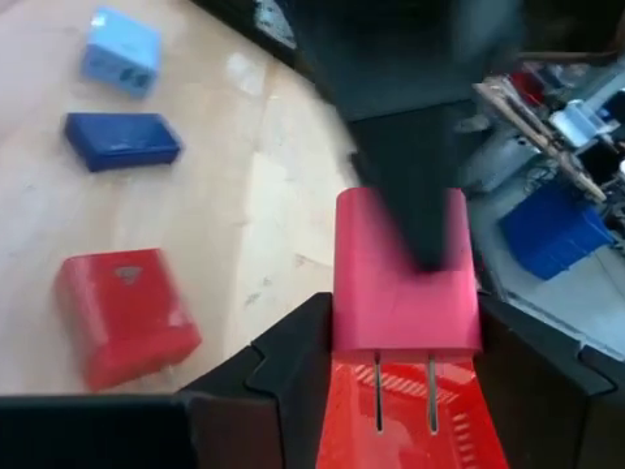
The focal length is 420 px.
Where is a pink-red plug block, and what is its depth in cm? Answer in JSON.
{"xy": [404, 308], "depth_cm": 8.9}
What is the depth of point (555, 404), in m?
0.066
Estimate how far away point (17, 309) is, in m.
0.183
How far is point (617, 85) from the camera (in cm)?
459.9
